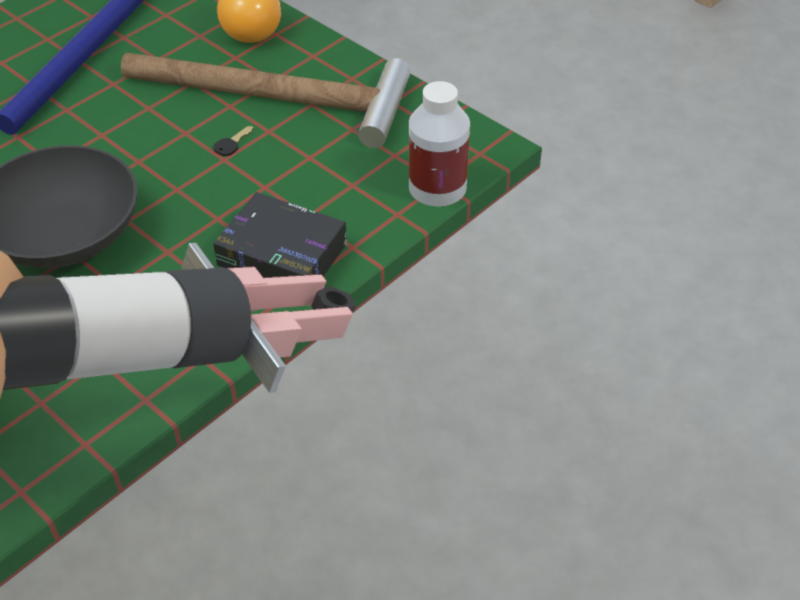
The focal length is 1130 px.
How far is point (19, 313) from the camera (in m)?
0.631
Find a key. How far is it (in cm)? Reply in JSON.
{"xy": [230, 144], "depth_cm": 109.0}
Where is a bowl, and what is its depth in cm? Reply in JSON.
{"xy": [63, 204], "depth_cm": 103.3}
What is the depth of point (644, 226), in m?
2.361
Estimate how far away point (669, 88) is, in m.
2.674
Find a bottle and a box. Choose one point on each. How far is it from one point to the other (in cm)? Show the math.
Bottle: at (438, 147), depth ~ 98.4 cm
Box: at (280, 239), depth ~ 96.7 cm
Offset in the image plane ~ 15.8 cm
Depth offset = 98.4 - 96.7 = 1.7 cm
Distance = sqrt(offset in the image plane**2 + depth offset**2) = sqrt(15.8**2 + 1.7**2) = 15.9 cm
